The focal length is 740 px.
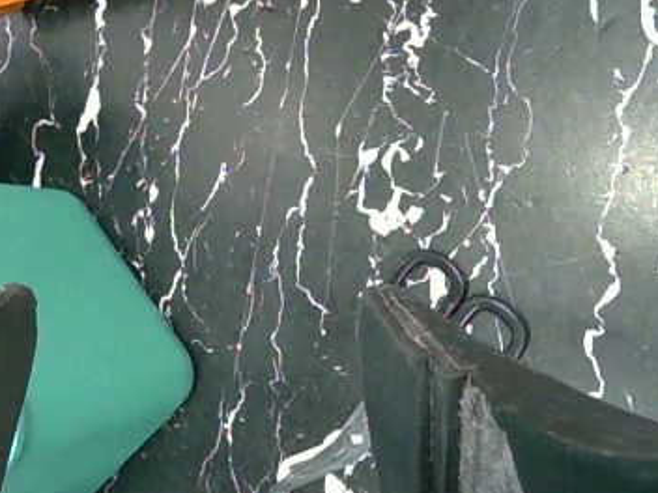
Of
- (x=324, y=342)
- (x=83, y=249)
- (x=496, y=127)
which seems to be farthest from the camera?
(x=83, y=249)

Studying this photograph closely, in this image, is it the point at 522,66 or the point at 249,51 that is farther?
the point at 249,51

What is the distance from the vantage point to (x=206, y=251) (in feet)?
1.230

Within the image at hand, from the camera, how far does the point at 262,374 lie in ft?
1.186

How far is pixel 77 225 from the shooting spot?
385 millimetres

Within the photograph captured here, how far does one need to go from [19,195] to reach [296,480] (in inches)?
7.80

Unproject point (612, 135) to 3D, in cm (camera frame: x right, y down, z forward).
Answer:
(10.7, -4.3, 29.4)

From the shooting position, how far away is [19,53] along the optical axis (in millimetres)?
434

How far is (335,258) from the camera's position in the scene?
13.53 inches

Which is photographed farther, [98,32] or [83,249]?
[98,32]

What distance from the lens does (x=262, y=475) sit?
14.26 inches

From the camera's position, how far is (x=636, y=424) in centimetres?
8.1

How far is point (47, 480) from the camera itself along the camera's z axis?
31.6 cm

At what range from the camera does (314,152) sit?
348 millimetres

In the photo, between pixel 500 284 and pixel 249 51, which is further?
pixel 249 51

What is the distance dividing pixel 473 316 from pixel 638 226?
0.071 meters

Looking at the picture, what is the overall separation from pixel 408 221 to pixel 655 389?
11.3cm

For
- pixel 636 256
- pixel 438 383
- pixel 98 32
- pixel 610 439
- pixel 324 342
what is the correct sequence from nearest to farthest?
pixel 610 439
pixel 438 383
pixel 636 256
pixel 324 342
pixel 98 32

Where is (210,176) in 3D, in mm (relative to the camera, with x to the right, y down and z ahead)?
(-61, -36, 373)

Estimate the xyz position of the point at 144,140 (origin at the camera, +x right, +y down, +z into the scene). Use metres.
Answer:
(-0.101, -0.058, 0.391)

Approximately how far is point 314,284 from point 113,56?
0.583 ft

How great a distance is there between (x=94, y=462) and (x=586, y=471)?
0.321 metres

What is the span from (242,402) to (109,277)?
93mm
